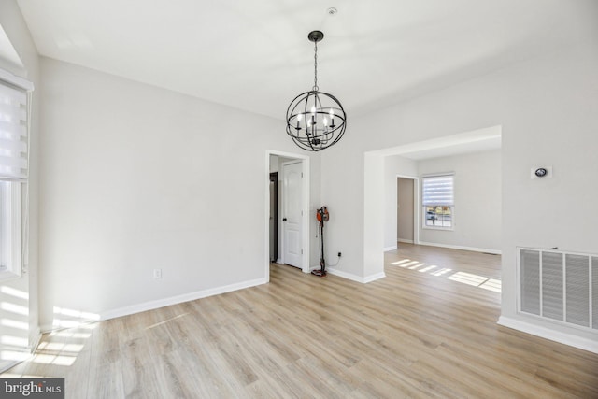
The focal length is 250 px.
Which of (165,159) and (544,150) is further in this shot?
(165,159)

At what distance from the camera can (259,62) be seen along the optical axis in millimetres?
2605

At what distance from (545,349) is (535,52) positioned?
2.81 m

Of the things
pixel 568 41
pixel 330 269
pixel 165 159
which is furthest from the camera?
pixel 330 269

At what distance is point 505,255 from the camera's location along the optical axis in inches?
108

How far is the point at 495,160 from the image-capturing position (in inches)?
256

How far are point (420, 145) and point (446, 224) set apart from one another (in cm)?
493

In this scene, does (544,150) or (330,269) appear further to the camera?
(330,269)

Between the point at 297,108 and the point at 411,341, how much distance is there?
332cm

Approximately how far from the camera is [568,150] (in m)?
2.35

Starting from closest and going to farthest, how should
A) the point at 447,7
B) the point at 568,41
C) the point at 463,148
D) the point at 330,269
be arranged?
1. the point at 447,7
2. the point at 568,41
3. the point at 330,269
4. the point at 463,148

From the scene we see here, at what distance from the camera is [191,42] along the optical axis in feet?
7.57

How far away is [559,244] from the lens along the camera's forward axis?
2408mm

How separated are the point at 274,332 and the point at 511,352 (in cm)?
216

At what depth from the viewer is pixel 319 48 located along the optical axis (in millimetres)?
2363

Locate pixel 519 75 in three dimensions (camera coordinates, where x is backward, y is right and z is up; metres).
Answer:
(-2.61, 2.32, 1.31)

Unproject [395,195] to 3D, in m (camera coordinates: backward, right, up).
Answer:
(-7.43, 2.90, 0.11)

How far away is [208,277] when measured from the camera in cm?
356

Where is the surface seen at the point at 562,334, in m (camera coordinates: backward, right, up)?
(-2.37, 2.52, -1.29)

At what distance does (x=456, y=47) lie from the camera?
2359 millimetres

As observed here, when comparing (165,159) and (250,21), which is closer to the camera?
(250,21)

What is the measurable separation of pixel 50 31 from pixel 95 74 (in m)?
0.60

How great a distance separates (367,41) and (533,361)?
3.11 meters
